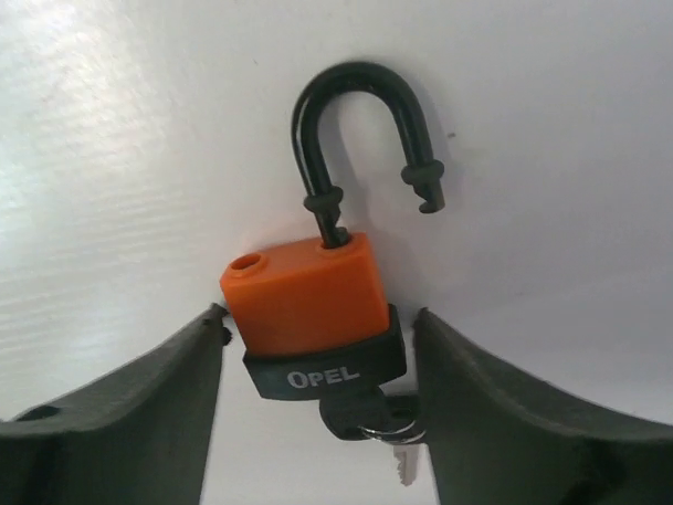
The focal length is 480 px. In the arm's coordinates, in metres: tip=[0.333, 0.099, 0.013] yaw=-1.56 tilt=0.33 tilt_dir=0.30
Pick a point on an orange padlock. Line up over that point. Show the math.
Orange padlock: pixel (313, 314)
Spot straight below the gripper: (320, 319)
Error right in the image ≈ -0.001 m
Error up in the image ≈ 0.013 m
Image right, in the arm's axes = (cos(yaw), sin(yaw)) = (cos(-1.56), sin(-1.56)) = (0.011, -1.000)
Image up, in the arm's axes = (-sin(yaw), cos(yaw)) = (1.000, 0.011)
Move = error right × image right + error up × image up = -0.001 × (0.011, -1.000) + 0.013 × (1.000, 0.011) = (0.013, 0.001) m
Target = tip + move = (0.333, 0.099) + (0.013, 0.001) = (0.346, 0.100) m
Distance to move = √(0.013² + 0.001²) = 0.013 m
Already lined up (within 0.02 m)? 0.013 < 0.02, so yes
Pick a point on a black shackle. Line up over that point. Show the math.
Black shackle: pixel (368, 77)
Spot straight below the gripper: (320, 319)
Error right in the image ≈ 0.011 m
Error up in the image ≈ 0.072 m
Image right, in the arm's axes = (cos(yaw), sin(yaw)) = (cos(-1.56), sin(-1.56)) = (0.011, -1.000)
Image up, in the arm's axes = (-sin(yaw), cos(yaw)) = (1.000, 0.011)
Move = error right × image right + error up × image up = 0.011 × (0.011, -1.000) + 0.072 × (1.000, 0.011) = (0.072, -0.010) m
Target = tip + move = (0.333, 0.099) + (0.072, -0.010) = (0.405, 0.089) m
Distance to move = √(0.072² + (-0.010)²) = 0.073 m
Already lined up (within 0.02 m)? 0.073 ≥ 0.02, so no
